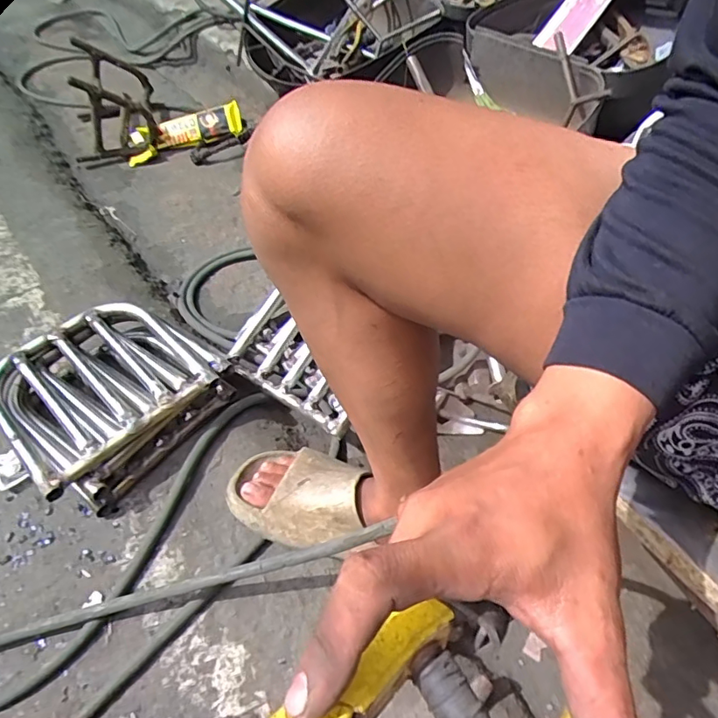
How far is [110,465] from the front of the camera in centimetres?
66.7

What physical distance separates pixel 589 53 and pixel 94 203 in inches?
43.22

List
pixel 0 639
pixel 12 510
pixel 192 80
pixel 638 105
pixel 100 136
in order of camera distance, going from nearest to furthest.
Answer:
pixel 0 639 < pixel 12 510 < pixel 638 105 < pixel 100 136 < pixel 192 80

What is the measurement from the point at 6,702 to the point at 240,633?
0.244 meters

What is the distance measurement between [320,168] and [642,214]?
179 mm

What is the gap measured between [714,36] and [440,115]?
5.66 inches

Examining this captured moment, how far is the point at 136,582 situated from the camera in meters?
0.627

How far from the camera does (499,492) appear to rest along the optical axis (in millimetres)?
222

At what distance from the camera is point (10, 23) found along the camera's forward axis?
1.979m

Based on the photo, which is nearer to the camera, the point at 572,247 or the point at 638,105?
the point at 572,247

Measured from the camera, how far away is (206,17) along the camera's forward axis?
1449mm

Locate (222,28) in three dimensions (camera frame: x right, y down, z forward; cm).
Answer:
(-36.4, -88.1, 141.4)

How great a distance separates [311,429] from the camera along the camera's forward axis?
0.829 m

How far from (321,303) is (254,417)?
439 millimetres

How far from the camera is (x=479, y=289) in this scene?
1.112ft

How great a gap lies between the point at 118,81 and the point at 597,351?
5.254 feet

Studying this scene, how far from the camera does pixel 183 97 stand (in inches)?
57.96

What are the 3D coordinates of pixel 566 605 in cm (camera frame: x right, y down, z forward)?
(7.9, 9.4, 20.4)

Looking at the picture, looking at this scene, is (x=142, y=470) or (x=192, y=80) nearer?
(x=142, y=470)

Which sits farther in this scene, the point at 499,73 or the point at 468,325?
the point at 499,73

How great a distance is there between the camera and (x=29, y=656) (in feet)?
1.917

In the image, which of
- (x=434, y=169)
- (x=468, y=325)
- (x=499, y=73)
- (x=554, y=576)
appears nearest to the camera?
(x=554, y=576)

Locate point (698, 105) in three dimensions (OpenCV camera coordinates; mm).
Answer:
(182, -136, 287)
